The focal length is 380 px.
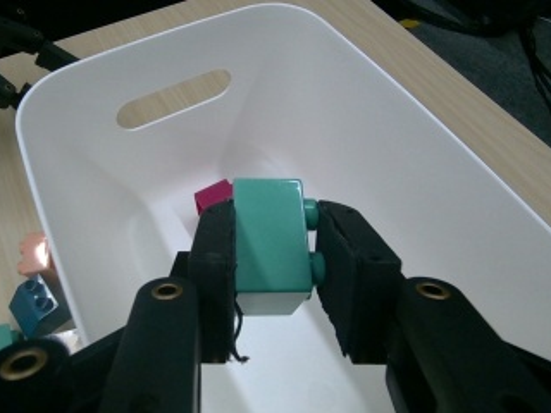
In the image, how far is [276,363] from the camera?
0.858ft

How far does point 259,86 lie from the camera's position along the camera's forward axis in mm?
278

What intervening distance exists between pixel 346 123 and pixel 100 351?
21.6cm

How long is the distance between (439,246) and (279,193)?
6.07 inches

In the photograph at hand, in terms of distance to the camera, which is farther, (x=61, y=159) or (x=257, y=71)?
(x=257, y=71)

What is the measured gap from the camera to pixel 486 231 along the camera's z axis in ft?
0.632

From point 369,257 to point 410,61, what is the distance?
1.416 ft

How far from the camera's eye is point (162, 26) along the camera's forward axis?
0.437 metres

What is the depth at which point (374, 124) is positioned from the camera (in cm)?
22.9

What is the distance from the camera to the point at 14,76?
37.6 cm

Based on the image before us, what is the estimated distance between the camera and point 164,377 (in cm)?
5.0

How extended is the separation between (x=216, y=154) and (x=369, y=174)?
0.132 m

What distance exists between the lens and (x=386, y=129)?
0.728ft

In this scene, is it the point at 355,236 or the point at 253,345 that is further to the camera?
the point at 253,345

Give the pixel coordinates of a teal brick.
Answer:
(271,246)

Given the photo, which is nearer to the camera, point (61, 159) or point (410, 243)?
point (61, 159)

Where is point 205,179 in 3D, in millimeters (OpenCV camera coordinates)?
(-62, -24, 326)

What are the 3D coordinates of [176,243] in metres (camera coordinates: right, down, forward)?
(-0.081, 0.030, 0.299)
